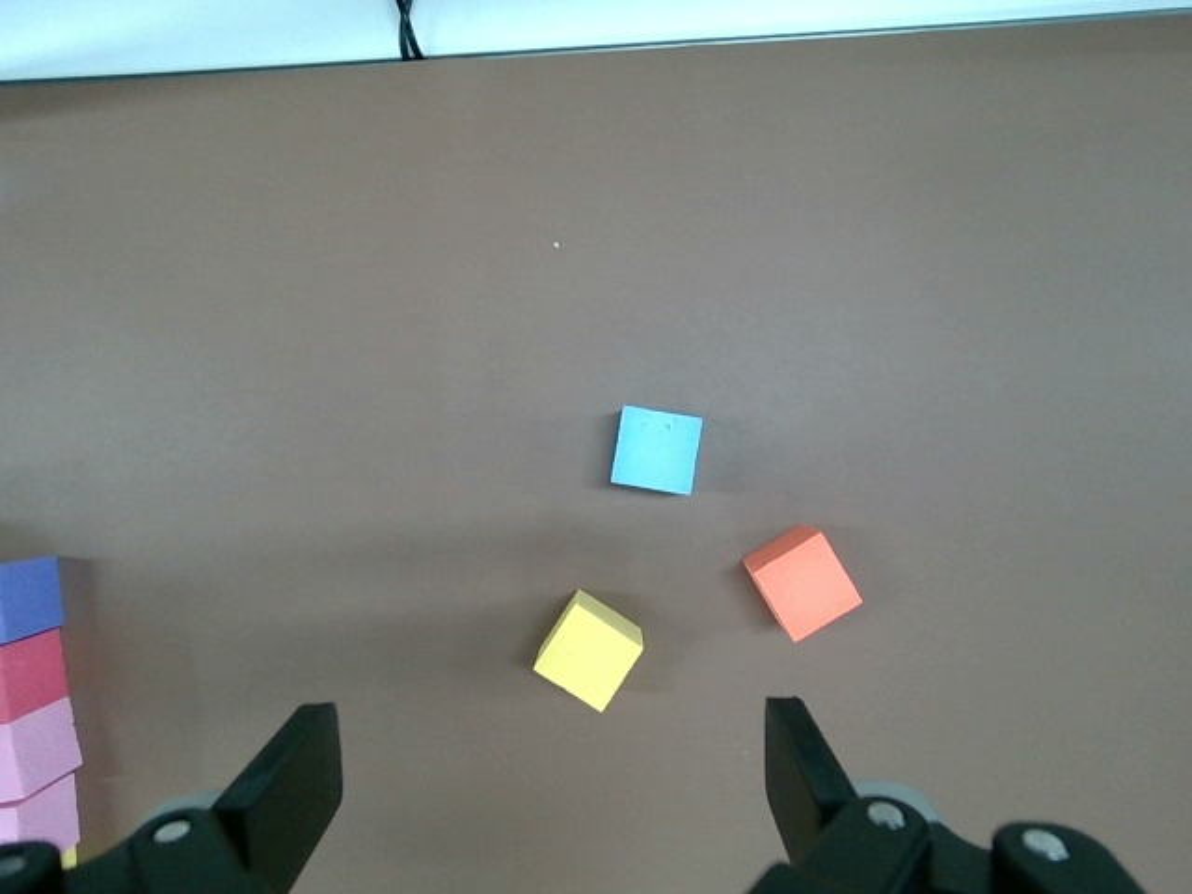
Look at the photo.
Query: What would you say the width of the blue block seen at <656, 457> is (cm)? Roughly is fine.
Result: 6 centimetres.
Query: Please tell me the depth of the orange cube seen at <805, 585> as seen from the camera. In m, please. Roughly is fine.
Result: 0.55 metres.
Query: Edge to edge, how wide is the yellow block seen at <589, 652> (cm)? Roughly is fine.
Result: 6 centimetres.
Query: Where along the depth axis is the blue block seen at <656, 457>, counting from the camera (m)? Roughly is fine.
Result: 0.54 metres.
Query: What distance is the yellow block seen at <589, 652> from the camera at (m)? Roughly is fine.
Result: 0.54 metres.
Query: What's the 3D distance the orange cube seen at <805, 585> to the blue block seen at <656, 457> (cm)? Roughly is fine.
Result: 15 centimetres.
